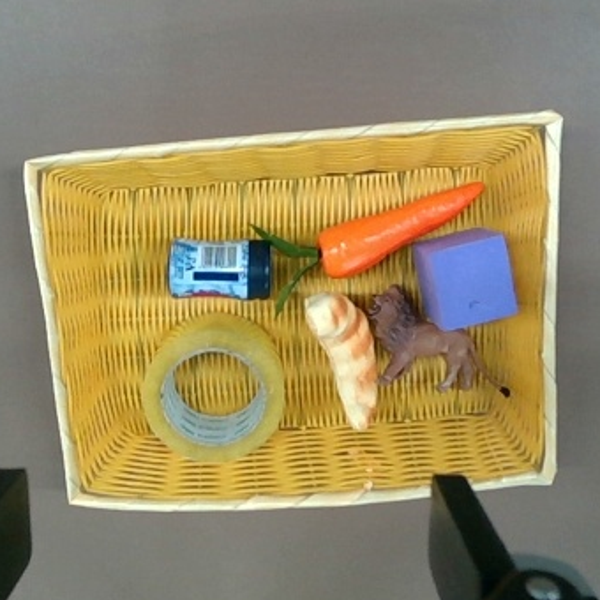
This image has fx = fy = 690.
Operator: If the gripper drifted off the purple block @ x=463, y=269 and ended up over the tape, which way did it drift, right or left? Format: JSON
Robot: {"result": "left"}
Operator: Suppose a coordinate system puts the purple block @ x=463, y=269 at a lower x than the tape. Toward which image side, left or right, does x increase? Format: JSON
Robot: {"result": "left"}
Operator: If the photo were flipped upside down, which of the purple block @ x=463, y=269 or the tape would end up nearer the bottom edge? Format: JSON
Robot: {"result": "the purple block"}
